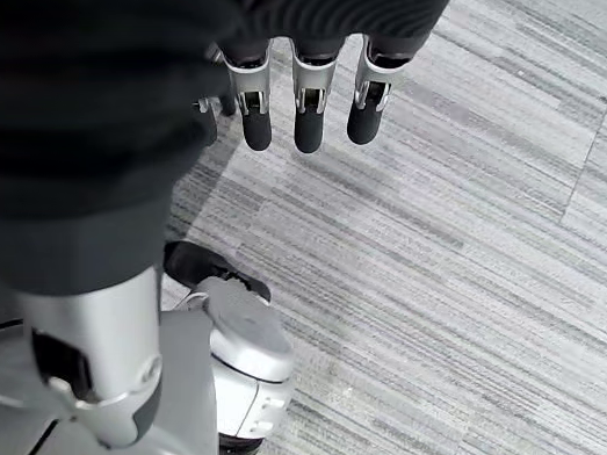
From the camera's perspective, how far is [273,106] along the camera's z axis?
0.61 meters

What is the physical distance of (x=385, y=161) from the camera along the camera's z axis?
2.021 ft

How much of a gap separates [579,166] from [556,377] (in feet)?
1.15

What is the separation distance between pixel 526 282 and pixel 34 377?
0.66 metres

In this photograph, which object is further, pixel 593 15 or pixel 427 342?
pixel 593 15

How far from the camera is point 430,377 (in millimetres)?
582

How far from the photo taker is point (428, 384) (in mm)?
580

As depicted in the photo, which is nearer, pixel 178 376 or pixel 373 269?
pixel 178 376

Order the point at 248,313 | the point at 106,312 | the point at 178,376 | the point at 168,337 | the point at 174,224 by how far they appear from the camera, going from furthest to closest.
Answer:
the point at 174,224 → the point at 248,313 → the point at 168,337 → the point at 178,376 → the point at 106,312

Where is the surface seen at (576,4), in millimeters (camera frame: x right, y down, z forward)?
(489, -402, 691)

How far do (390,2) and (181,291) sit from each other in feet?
1.76

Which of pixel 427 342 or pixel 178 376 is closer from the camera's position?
pixel 178 376

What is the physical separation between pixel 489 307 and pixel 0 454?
2.058 feet

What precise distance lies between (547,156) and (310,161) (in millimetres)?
402

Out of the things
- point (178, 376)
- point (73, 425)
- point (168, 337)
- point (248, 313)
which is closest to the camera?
point (73, 425)

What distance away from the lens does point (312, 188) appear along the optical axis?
1.959 feet

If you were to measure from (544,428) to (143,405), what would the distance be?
70.4cm

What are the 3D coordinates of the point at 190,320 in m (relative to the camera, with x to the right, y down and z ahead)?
(-0.081, 0.067, 0.258)

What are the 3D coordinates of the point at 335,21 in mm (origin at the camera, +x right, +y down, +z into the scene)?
(8, -49, 90)

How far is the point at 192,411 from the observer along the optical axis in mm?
206

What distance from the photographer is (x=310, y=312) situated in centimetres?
57.4

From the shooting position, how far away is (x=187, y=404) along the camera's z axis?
0.682ft

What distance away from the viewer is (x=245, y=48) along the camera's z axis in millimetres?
128
